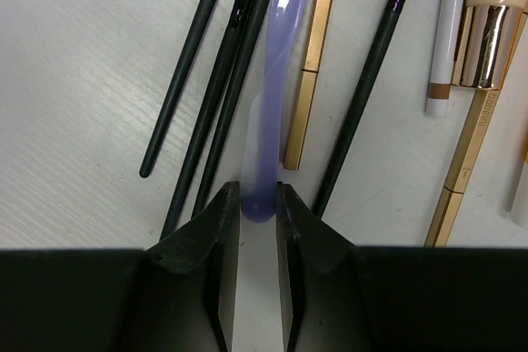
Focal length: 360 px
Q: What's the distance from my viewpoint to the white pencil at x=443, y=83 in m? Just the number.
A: 0.14
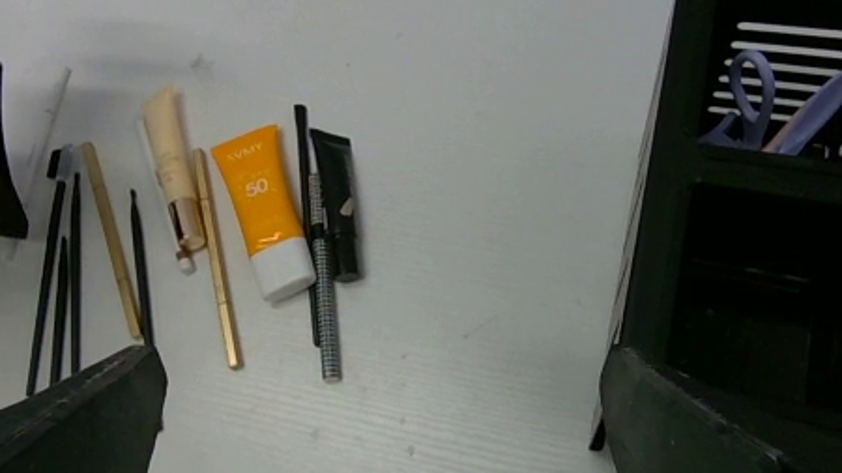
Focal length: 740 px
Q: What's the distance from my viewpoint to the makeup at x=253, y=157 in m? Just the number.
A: 0.46
